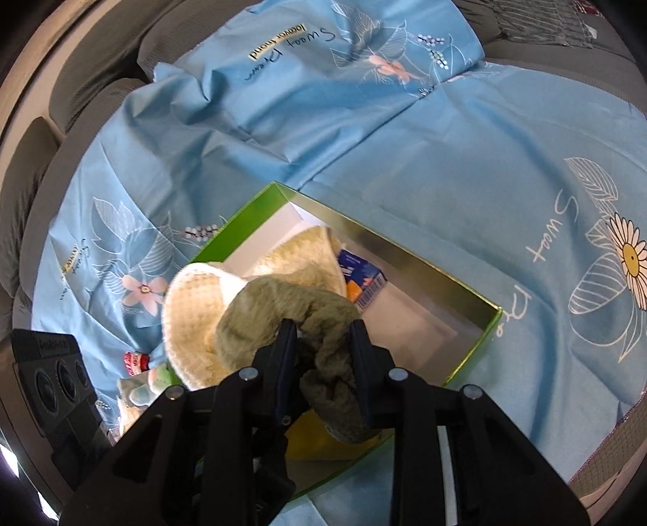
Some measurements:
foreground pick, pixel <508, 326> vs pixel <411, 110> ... pixel <508, 326>
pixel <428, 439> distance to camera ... 5.1 centimetres
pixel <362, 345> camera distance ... 9.8 centimetres
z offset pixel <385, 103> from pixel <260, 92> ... 5.6 centimetres
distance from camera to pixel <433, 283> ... 13.4 centimetres
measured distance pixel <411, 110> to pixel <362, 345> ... 40.0 centimetres
